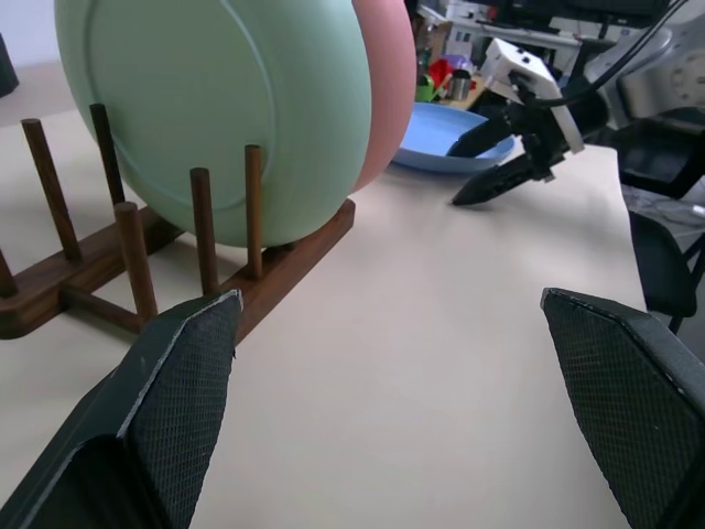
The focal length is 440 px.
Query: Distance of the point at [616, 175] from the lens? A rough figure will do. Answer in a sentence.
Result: In camera coordinates, the point at [616, 175] has a depth of 51 centimetres.
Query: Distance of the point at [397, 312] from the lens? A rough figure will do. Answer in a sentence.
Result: In camera coordinates, the point at [397, 312] has a depth of 26 centimetres.
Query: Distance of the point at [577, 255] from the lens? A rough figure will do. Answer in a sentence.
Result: In camera coordinates, the point at [577, 255] has a depth of 34 centimetres.
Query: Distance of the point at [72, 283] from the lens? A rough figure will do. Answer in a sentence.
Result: In camera coordinates, the point at [72, 283] has a depth of 23 centimetres.
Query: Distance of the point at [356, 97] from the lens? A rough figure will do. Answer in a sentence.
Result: In camera coordinates, the point at [356, 97] has a depth of 19 centimetres.
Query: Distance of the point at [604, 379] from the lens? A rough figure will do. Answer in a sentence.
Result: In camera coordinates, the point at [604, 379] has a depth of 8 centimetres.
